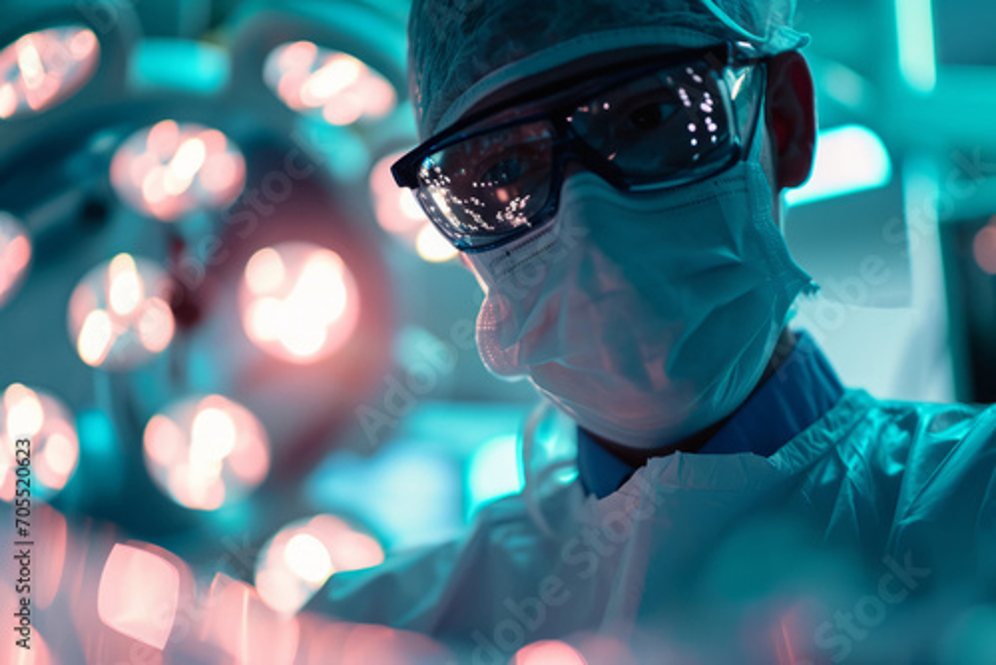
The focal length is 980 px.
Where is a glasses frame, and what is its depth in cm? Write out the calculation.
Position in the image: (574, 142)
Endpoints: (399, 186), (765, 74)
Apparent size = √((765 − 399)² + (186 − 74)²) = 383 px
Actual size ≈ 15.0 cm
Distance from the camera = focal length × actual size ÷ apparent size = 980 × 15.0 ÷ 383 = 38.4 cm
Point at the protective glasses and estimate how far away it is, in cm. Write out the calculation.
Position in the image: (588, 132)
Endpoints: (417, 196), (763, 80)
Apparent size = √((763 − 417)² + (196 − 80)²) = 365 px
Actual size ≈ 14.4 cm
Distance from the camera = focal length × actual size ÷ apparent size = 980 × 14.4 ÷ 365 = 38.7 cm
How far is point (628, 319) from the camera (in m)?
0.376
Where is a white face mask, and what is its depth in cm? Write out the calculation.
Position in the image: (644, 303)
Endpoints: (481, 355), (791, 259)
Apparent size = √((791 − 481)² + (355 − 259)²) = 325 px
Actual size ≈ 12.7 cm
Distance from the camera = focal length × actual size ÷ apparent size = 980 × 12.7 ÷ 325 = 38.3 cm
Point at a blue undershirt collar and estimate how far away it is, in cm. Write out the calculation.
Position in the image: (747, 423)
Endpoints: (582, 482), (839, 381)
Apparent size = √((839 − 582)² + (482 − 381)²) = 276 px
Actual size ≈ 11.5 cm
Distance from the camera = focal length × actual size ÷ apparent size = 980 × 11.5 ÷ 276 = 40.8 cm
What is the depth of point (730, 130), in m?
0.389
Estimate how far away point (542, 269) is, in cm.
39.6
